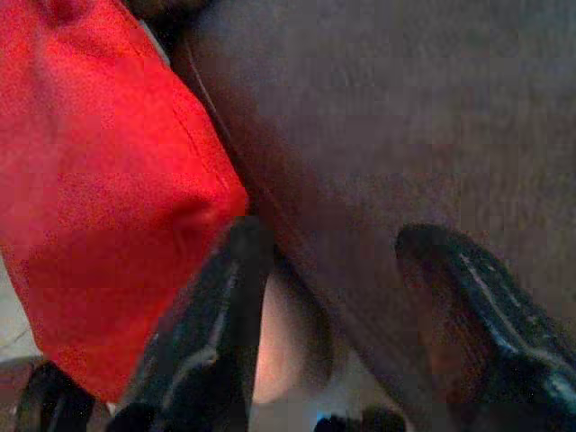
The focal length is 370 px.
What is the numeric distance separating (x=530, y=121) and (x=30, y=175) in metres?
0.23

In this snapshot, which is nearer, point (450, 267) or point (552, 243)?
point (450, 267)

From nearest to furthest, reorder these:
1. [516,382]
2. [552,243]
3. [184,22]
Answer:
[516,382] → [552,243] → [184,22]

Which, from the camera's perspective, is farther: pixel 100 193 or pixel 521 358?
pixel 100 193

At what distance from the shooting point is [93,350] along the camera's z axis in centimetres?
17.3

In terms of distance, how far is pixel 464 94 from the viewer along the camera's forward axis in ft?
0.53

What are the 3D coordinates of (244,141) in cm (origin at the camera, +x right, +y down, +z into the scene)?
(-2.6, -4.1, 21.3)

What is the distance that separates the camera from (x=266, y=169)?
204mm

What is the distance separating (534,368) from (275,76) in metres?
0.20

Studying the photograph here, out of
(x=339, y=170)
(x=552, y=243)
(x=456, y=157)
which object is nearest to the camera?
(x=552, y=243)

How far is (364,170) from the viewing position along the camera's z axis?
0.573 feet

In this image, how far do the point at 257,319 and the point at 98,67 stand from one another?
0.550 ft

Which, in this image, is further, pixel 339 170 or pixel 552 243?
pixel 339 170

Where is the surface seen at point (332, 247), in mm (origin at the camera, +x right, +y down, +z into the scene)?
(22, 18, 180)

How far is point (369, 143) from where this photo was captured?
176mm

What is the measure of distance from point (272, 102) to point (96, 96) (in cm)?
9.1

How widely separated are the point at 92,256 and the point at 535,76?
20.4cm

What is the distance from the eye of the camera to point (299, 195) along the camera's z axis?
7.56 inches

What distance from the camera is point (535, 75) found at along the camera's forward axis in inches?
6.08

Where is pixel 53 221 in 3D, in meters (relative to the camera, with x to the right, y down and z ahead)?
(-0.103, 0.005, 0.160)

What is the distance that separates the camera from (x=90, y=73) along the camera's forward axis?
182mm

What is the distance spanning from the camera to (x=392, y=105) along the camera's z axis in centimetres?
17.5

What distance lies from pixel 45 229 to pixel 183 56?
0.15m
